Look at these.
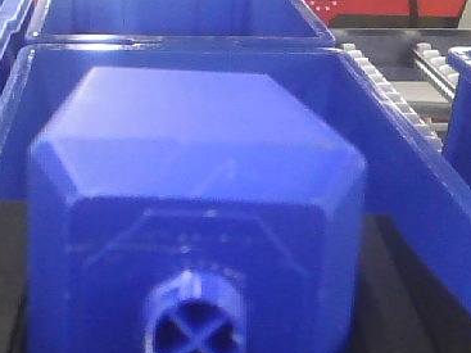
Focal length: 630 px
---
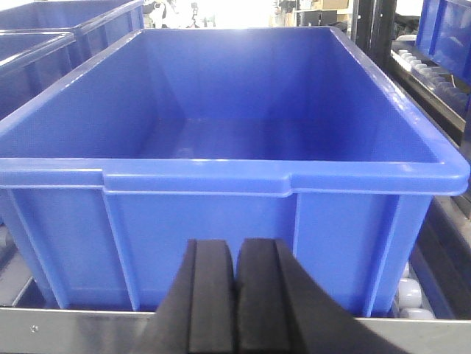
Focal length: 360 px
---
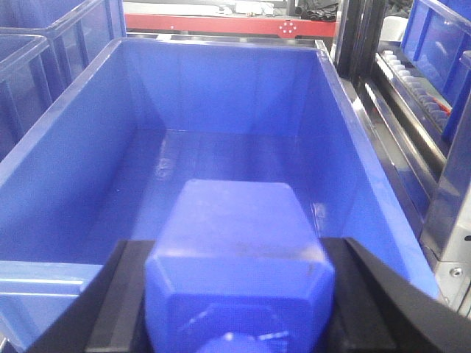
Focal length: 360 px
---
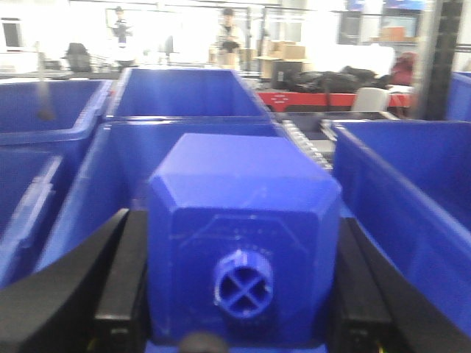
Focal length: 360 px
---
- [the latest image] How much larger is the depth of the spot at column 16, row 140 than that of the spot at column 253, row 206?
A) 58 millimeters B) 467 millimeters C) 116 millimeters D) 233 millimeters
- B) 467 millimeters
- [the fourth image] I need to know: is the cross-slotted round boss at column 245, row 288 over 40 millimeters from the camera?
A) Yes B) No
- A) Yes
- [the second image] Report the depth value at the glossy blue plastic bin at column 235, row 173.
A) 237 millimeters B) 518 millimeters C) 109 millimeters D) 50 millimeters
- A) 237 millimeters
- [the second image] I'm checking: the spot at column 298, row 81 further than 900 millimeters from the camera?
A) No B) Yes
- A) No
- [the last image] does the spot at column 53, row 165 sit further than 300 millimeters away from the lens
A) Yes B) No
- A) Yes
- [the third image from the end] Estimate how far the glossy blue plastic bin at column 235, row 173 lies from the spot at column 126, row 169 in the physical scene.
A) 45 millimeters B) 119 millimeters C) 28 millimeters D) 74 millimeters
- D) 74 millimeters
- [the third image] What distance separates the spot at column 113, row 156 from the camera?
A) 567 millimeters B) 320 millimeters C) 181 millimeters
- A) 567 millimeters
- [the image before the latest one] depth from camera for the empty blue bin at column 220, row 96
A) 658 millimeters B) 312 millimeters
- A) 658 millimeters
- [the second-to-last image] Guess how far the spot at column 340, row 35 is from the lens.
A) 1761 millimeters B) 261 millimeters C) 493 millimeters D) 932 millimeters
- D) 932 millimeters
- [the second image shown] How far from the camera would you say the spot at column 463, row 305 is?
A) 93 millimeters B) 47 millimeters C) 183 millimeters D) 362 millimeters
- D) 362 millimeters
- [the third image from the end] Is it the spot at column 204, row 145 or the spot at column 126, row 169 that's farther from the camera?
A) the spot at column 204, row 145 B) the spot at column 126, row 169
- A) the spot at column 204, row 145
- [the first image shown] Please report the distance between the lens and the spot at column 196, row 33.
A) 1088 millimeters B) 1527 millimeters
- A) 1088 millimeters
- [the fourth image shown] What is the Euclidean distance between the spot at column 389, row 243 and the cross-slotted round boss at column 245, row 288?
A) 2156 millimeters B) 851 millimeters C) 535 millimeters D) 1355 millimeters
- C) 535 millimeters
